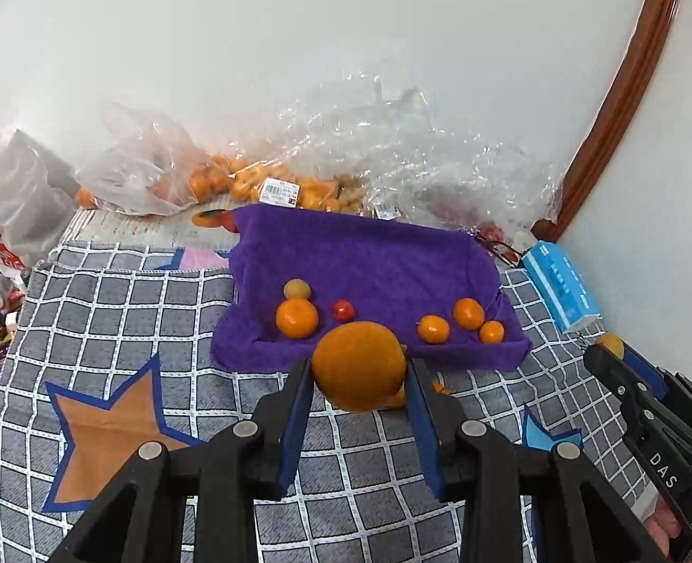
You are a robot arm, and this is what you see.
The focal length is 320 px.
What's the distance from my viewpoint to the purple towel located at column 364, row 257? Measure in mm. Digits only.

431

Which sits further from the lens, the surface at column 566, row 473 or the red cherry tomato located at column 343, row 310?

red cherry tomato located at column 343, row 310

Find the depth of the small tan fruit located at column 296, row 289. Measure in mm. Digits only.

334

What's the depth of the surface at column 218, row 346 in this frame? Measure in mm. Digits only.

263

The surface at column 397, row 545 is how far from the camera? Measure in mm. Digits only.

195

